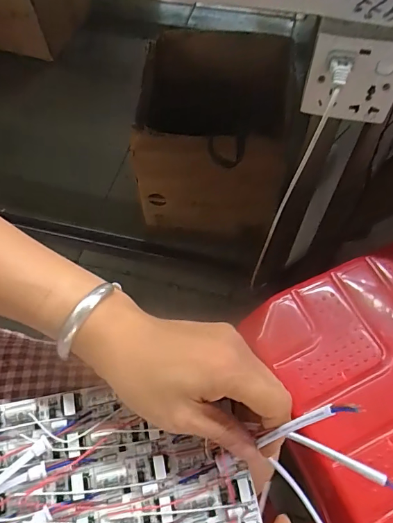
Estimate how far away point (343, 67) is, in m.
0.342
